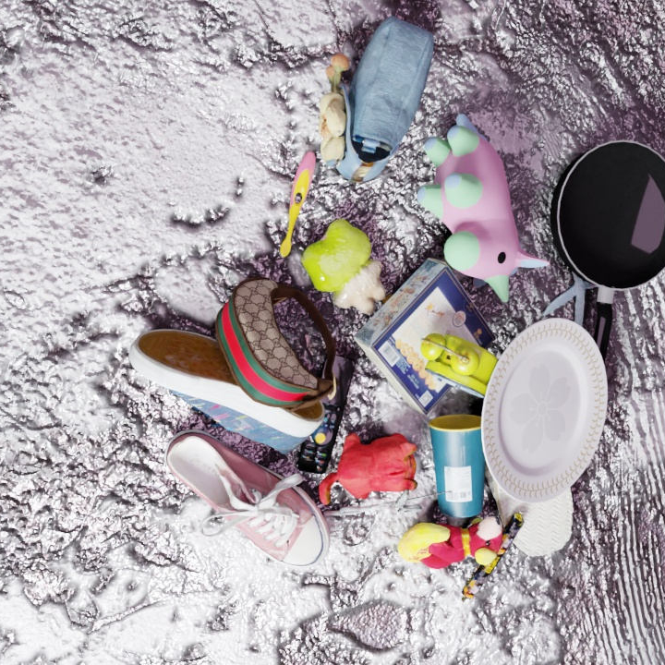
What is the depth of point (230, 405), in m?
0.960
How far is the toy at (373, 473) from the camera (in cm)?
105.3
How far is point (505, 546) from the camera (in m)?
1.132
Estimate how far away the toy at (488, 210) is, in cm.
108.6
